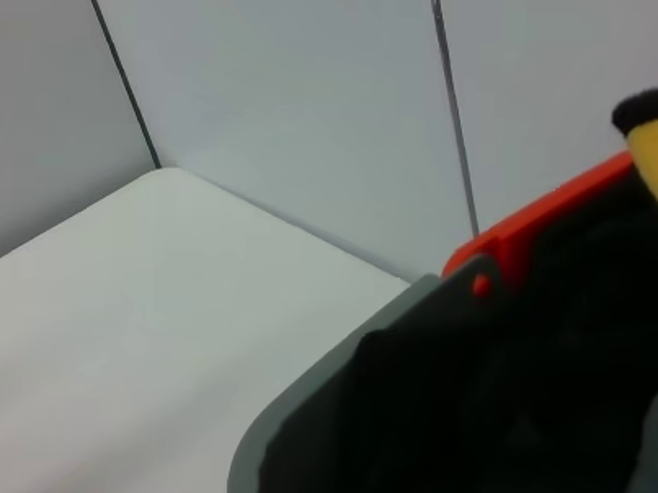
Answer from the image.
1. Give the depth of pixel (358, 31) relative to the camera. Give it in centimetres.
The camera is 54.8 centimetres from pixel (358, 31).
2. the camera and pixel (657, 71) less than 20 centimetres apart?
No.
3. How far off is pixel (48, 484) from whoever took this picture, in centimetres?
Around 58.3 centimetres.
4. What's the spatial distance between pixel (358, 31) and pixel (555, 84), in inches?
They're about 5.4 inches apart.
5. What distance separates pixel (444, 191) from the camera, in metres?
I'd estimate 0.576 metres.
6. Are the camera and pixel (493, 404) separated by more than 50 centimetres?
No.
